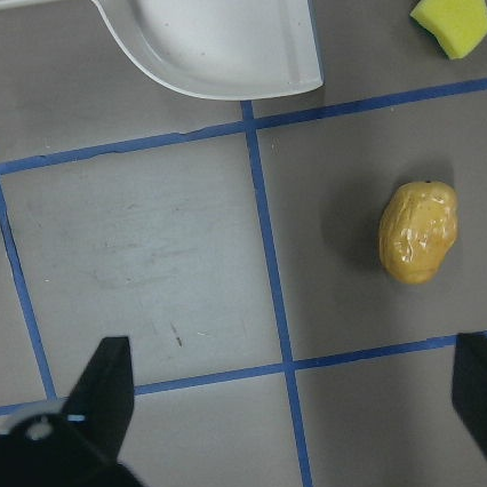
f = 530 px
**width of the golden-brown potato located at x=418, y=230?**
Around 2.5 inches.

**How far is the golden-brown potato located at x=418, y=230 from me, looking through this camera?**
Around 17.4 inches.

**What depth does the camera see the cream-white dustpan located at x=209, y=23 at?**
Around 17.4 inches.

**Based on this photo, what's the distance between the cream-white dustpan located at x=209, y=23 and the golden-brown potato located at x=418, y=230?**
Around 9.7 inches.

